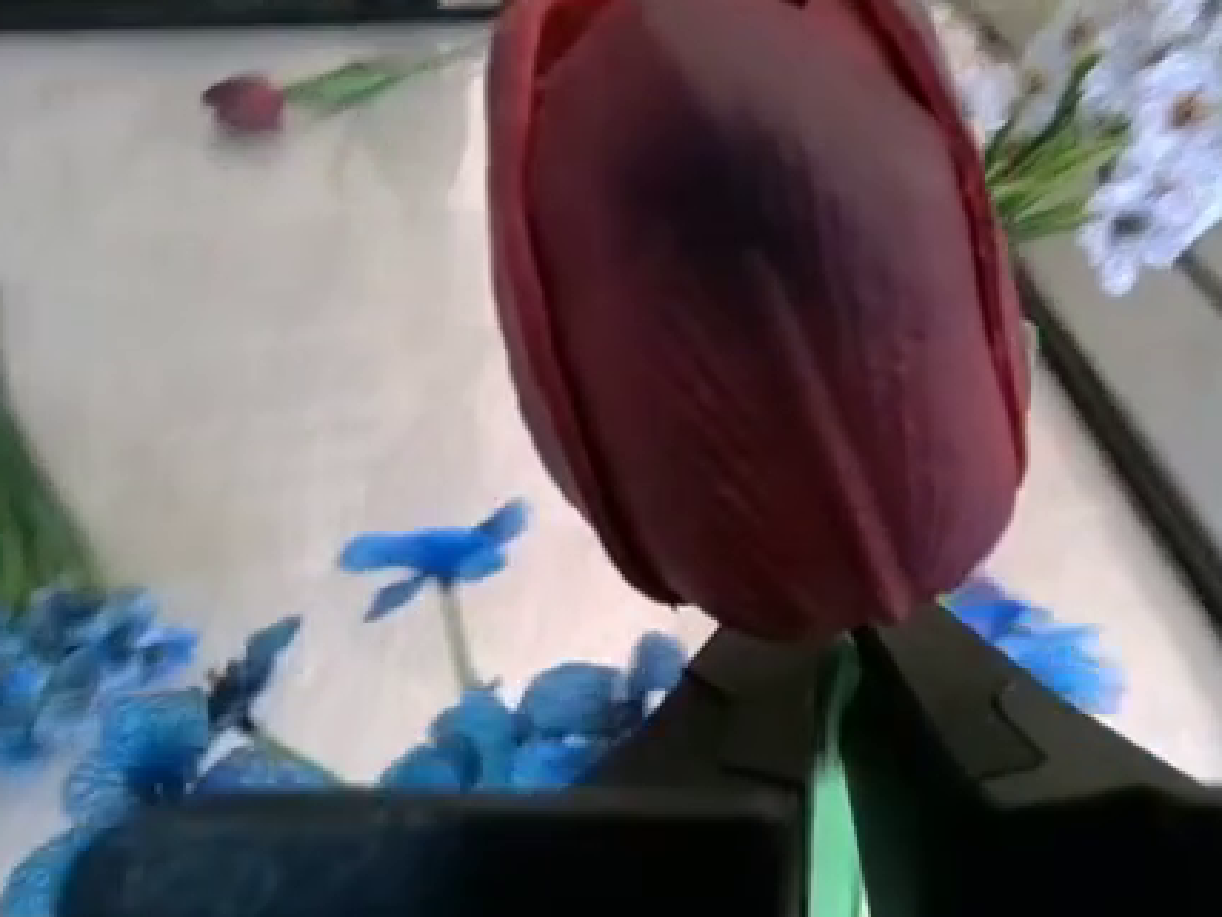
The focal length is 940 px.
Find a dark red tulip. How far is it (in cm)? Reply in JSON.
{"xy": [241, 98], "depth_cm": 66.7}
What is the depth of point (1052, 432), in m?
0.57
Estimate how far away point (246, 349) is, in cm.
54.4
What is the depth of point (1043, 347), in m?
0.60
